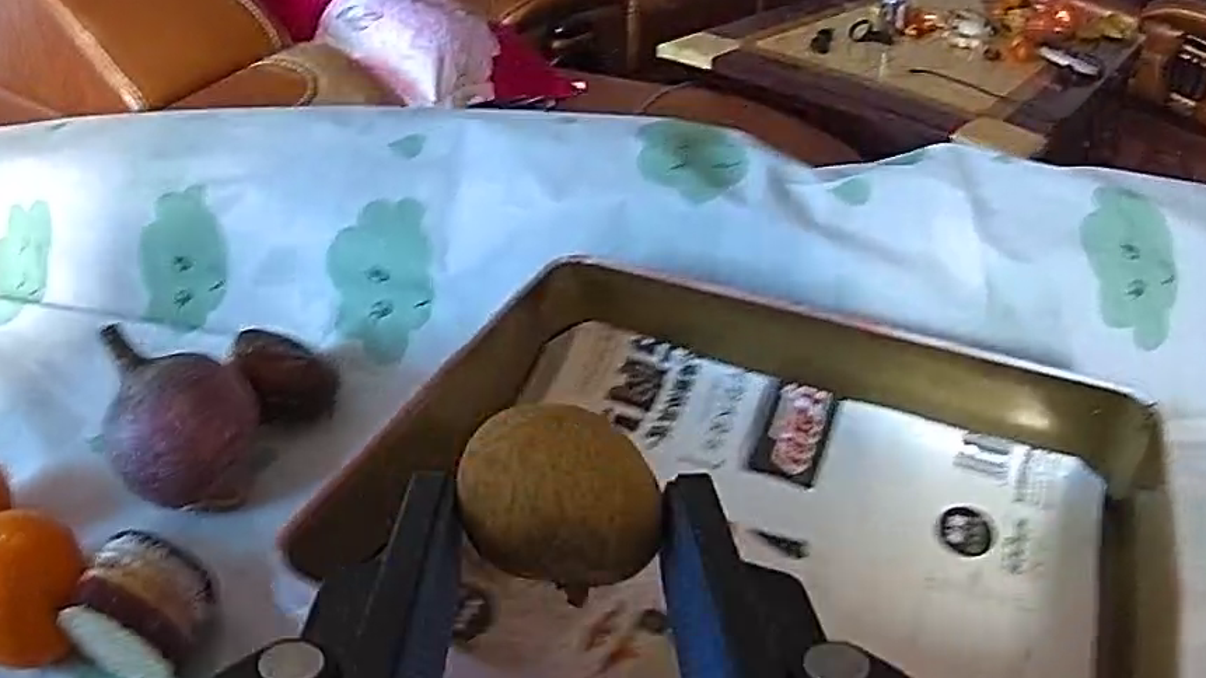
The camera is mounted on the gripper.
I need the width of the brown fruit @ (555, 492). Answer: Approx. 3.0 cm
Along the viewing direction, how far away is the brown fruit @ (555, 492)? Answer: Approx. 11.2 cm
